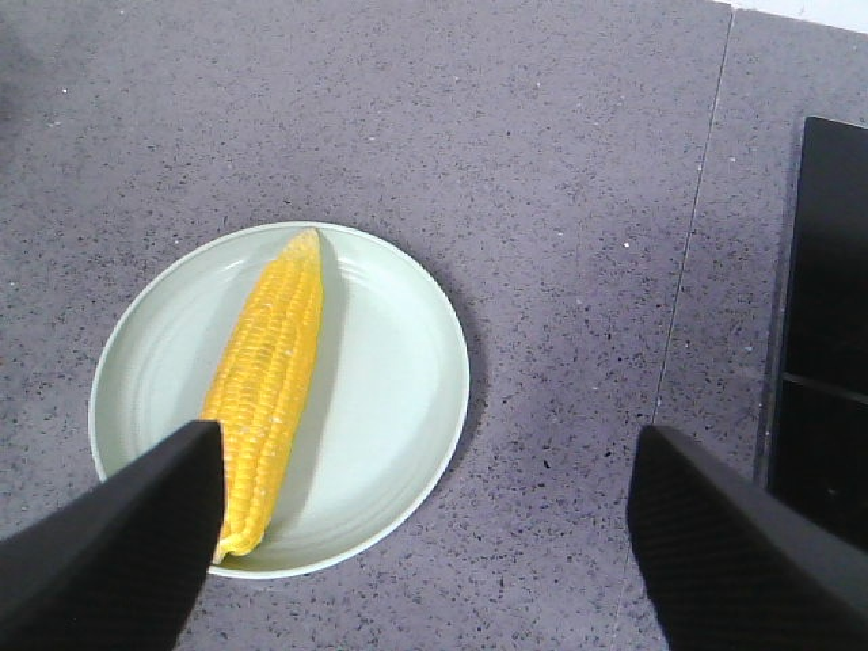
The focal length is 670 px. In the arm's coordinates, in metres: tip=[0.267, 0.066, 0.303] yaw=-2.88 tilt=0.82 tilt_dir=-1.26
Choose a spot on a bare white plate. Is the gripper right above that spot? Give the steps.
Bare white plate: pixel (381, 426)
Going straight down, the gripper lands at: (445, 569)
Offset right in the image ≈ -0.035 m
Offset up in the image ≈ 0.070 m
Image right, in the arm's axes = (cos(yaw), sin(yaw)) = (cos(-2.88), sin(-2.88)) = (-0.966, -0.259)
Image up, in the arm's axes = (-sin(yaw), cos(yaw)) = (0.259, -0.966)
Move = offset right × image right + offset up × image up = -0.035 × (-0.966, -0.259) + 0.070 × (0.259, -0.966) = (0.052, -0.059) m
New position = tip + move = (0.267, 0.066) + (0.052, -0.059) = (0.319, 0.007) m
Distance to move = √(0.052² + (-0.059)²) = 0.079 m
Lined up (within 0.02 m)? 0.079 ≥ 0.02, so no
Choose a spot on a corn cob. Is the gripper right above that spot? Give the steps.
Corn cob: pixel (258, 393)
Going straight down, the gripper lands at: (445, 569)
Offset right in the image ≈ -0.090 m
Offset up in the image ≈ 0.074 m
Image right, in the arm's axes = (cos(yaw), sin(yaw)) = (cos(-2.88), sin(-2.88)) = (-0.966, -0.259)
Image up, in the arm's axes = (-sin(yaw), cos(yaw)) = (0.259, -0.966)
Move = offset right × image right + offset up × image up = -0.090 × (-0.966, -0.259) + 0.074 × (0.259, -0.966) = (0.106, -0.048) m
New position = tip + move = (0.267, 0.066) + (0.106, -0.048) = (0.373, 0.018) m
Distance to move = √(0.106² + (-0.048)²) = 0.116 m
Lined up (within 0.02 m)? 0.116 ≥ 0.02, so no
